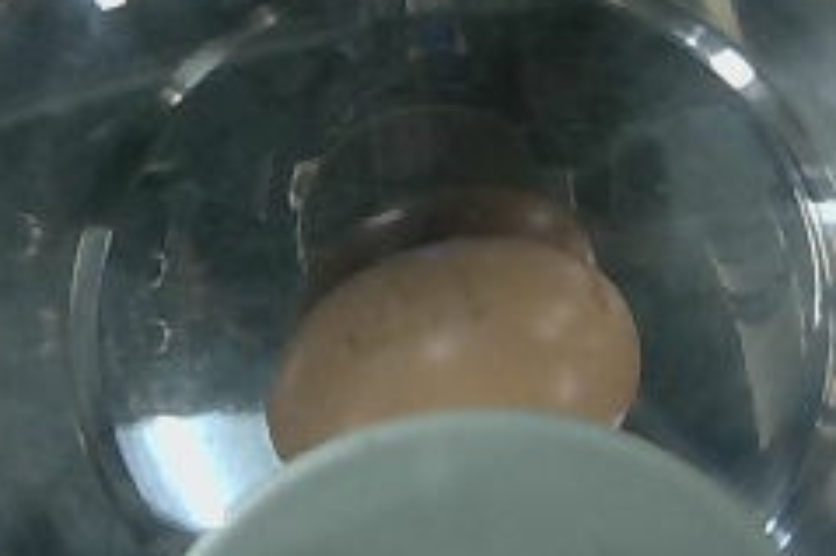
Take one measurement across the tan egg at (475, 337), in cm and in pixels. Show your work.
Actual size ≈ 5.8 cm
Edges: (288, 356), (632, 322)
Size in the image = √((632 - 288)² + (356 - 322)²) = 346 px
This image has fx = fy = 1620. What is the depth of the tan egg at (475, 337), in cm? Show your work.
Depth = focal length · actual size / size in the image = 1620 · 5.8 / 346 = 27.2 cm
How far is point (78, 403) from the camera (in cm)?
27.7
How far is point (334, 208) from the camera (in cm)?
27.7
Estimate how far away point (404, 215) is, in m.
0.274
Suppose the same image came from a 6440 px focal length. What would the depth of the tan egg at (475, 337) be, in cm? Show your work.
Depth = focal length · actual size / size in the image = 6440 · 5.8 / 346 = 108.0 cm
